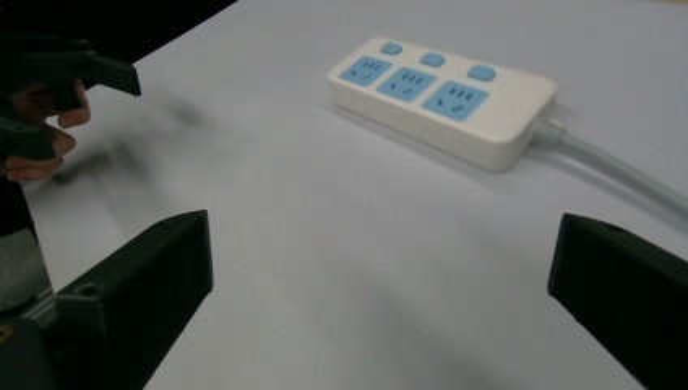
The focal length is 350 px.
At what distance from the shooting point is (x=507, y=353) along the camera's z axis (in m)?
0.166

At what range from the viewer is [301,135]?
302mm

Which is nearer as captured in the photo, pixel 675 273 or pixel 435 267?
pixel 675 273

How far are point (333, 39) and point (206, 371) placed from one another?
13.27 inches

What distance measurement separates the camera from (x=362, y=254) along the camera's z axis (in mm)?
218

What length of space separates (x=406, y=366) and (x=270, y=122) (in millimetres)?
237

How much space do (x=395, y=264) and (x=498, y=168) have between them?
3.57 inches

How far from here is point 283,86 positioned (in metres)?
0.357

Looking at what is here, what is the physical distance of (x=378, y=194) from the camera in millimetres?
243

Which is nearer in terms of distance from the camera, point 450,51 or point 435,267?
point 435,267

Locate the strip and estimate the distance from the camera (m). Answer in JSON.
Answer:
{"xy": [442, 98], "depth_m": 0.240}

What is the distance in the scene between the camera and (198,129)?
0.352 metres

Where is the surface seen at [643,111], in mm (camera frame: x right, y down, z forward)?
(195, -55, 226)

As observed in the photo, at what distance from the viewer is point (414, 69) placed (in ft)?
0.881

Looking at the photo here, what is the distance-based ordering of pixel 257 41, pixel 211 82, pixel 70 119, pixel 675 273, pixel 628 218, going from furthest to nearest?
pixel 257 41
pixel 211 82
pixel 70 119
pixel 628 218
pixel 675 273

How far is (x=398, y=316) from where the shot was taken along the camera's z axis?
7.48 inches

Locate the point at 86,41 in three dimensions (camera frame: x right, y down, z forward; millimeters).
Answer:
(-227, -137, 310)

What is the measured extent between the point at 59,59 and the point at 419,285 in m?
0.330
